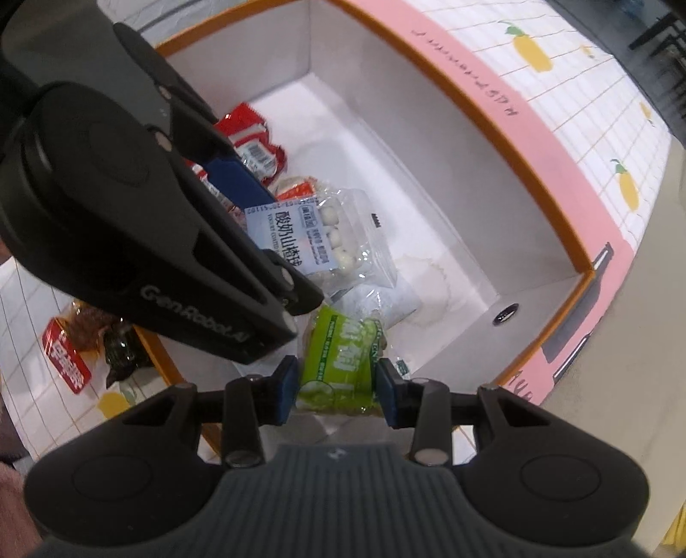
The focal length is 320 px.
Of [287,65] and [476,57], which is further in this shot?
[476,57]

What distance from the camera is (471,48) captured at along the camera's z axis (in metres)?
0.304

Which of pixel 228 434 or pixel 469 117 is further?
pixel 469 117

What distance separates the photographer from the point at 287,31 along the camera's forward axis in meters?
0.208

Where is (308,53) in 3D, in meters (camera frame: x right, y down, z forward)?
(-0.029, -0.228, 0.247)

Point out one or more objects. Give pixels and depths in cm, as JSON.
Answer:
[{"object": "hawthorn pack", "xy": [317, 240], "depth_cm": 16.5}, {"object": "red-labelled dark snack", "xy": [77, 348], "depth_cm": 19.9}, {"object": "green snack packet", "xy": [338, 365], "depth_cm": 13.1}]

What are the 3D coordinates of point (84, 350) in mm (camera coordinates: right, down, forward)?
(-208, 49, 200)

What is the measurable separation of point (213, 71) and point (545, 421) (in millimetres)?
298

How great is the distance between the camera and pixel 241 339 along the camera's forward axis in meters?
0.087

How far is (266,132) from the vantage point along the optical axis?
250mm

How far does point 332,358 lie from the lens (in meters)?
0.132

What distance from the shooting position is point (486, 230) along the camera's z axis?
0.214m

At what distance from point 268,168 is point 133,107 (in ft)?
0.568

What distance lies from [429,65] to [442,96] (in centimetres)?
2.1

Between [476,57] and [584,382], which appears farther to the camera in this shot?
[476,57]

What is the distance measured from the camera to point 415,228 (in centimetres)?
25.5

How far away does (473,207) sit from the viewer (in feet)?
0.696

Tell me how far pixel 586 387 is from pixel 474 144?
0.275m
